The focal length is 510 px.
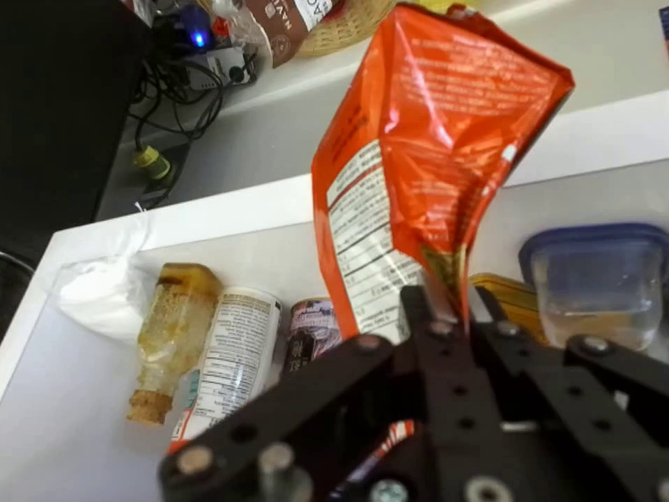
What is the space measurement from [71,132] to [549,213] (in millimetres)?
477

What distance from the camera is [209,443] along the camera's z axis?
88 mm

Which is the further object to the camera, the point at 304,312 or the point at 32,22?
the point at 32,22

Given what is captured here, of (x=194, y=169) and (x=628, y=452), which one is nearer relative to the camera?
(x=628, y=452)

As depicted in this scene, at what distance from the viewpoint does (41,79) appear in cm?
51.2

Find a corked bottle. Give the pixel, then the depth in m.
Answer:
(180, 327), 0.380 m

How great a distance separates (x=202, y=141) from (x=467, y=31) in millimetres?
744

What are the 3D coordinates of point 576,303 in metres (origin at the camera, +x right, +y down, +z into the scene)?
(0.127, 0.028, 0.265)

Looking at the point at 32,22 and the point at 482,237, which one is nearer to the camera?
the point at 482,237

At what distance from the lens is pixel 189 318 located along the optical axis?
38.6cm

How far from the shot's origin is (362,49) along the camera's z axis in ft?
2.384

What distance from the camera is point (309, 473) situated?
9.6 cm

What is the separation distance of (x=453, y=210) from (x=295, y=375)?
2.87 inches

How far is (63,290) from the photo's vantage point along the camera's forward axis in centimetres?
42.6

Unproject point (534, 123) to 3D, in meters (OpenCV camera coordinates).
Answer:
(0.058, -0.037, 0.148)

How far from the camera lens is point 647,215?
25.2 centimetres

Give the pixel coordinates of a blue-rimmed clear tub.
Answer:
(597,279)

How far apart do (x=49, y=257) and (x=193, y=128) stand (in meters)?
0.437

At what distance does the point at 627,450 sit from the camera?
80 millimetres
